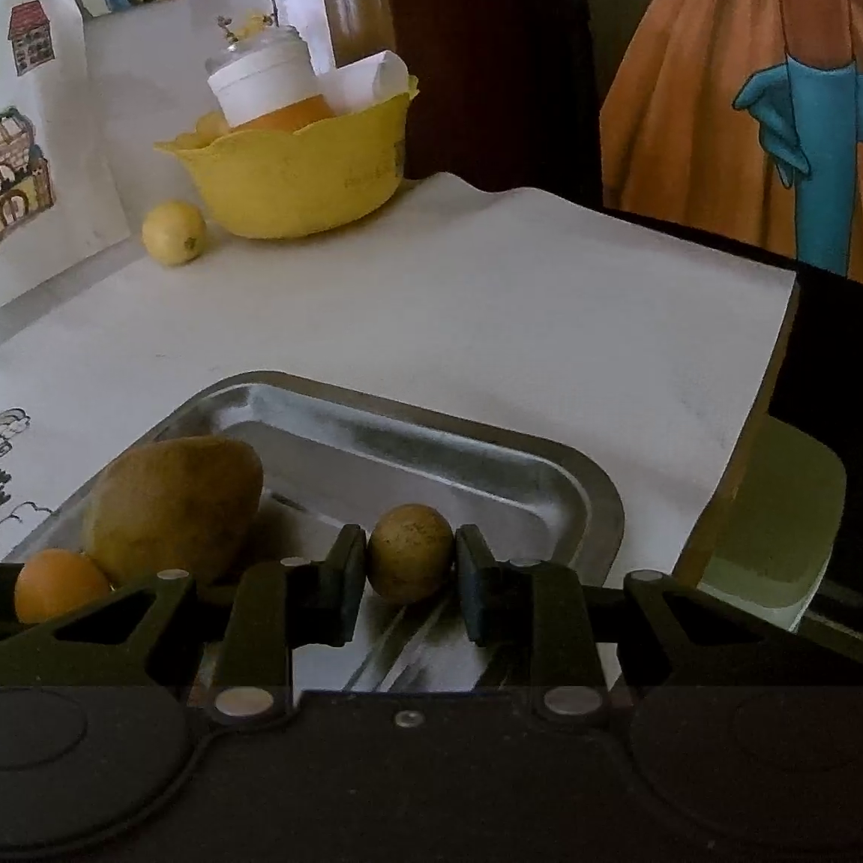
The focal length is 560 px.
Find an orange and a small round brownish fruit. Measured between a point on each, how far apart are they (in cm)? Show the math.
Orange: at (59, 582), depth ≈ 13.3 cm
Small round brownish fruit: at (412, 554), depth ≈ 13.2 cm
Offset across the image ≈ 10.2 cm
Depth offset = 13.3 − 13.2 = 0.1 cm
Straight-line distance = √(offset across the image² + depth offset²) = √(10.2² + 0.1²) = 10.2 cm
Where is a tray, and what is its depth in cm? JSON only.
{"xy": [404, 414], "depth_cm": 21.7}
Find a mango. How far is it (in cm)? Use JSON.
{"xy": [175, 511], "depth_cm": 15.9}
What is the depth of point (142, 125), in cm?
41.8
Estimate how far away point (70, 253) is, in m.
0.408
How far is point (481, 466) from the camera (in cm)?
19.5
